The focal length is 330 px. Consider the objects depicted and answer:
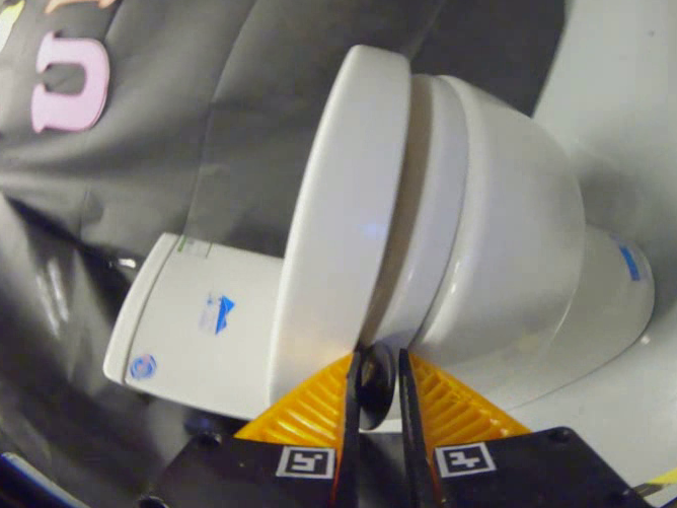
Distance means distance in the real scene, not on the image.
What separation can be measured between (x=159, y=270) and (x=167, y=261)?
0.085 ft

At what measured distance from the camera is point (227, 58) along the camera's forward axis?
526mm

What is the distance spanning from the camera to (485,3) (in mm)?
429

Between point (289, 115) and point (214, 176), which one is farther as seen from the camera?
point (214, 176)

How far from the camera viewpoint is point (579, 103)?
1.469 ft

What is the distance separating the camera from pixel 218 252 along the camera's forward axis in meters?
0.579

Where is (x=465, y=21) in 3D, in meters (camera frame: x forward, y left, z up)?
(0.464, -0.233, 0.525)

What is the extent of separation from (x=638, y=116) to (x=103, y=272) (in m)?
1.224

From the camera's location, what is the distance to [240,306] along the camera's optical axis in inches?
20.35

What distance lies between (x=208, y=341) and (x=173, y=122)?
1.721 feet

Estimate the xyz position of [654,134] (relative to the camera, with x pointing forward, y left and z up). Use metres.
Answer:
(0.288, -0.458, 0.195)

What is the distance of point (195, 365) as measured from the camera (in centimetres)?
43.3

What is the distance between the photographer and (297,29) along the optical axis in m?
0.491

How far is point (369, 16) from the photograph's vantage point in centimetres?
47.1

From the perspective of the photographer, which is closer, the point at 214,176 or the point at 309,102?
the point at 309,102

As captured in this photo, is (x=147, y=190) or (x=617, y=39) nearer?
(x=617, y=39)

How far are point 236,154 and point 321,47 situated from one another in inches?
12.36
